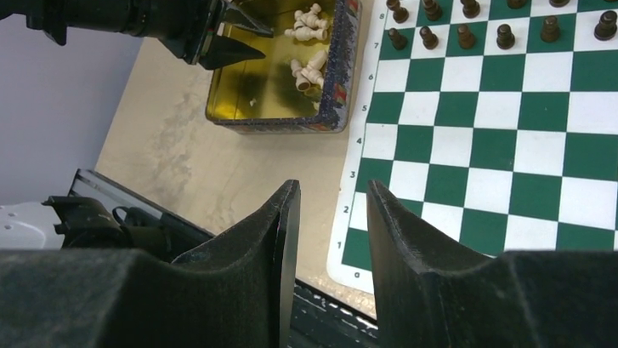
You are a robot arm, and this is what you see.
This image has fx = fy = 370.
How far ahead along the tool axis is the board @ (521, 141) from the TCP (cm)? Looks like 12 cm.
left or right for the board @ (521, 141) The board @ (521, 141)? right.
